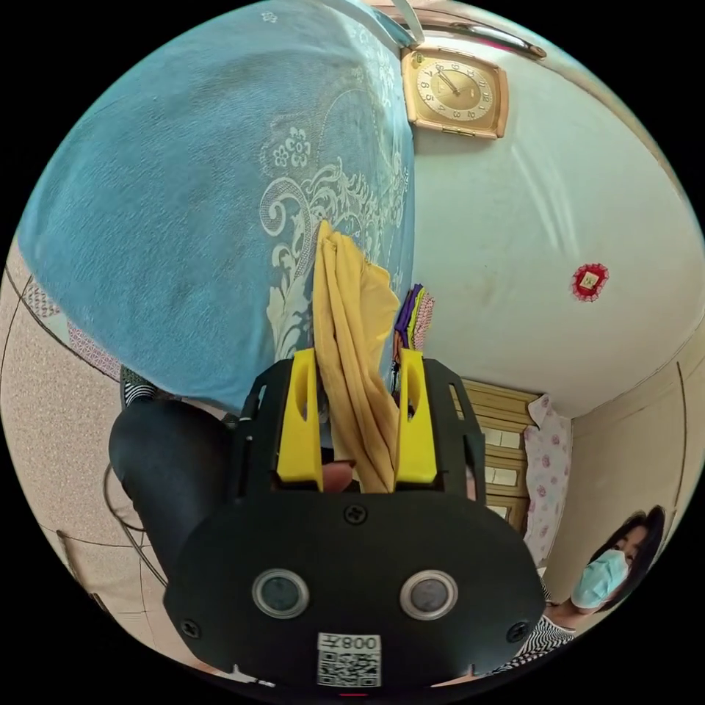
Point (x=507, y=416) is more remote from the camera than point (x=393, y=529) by 1.84 meters.
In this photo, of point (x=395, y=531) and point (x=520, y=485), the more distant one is point (x=520, y=485).
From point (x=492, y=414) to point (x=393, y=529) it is 2.47 meters.
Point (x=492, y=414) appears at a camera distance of 1.93 meters.
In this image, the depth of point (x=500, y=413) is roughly 1.91 meters.
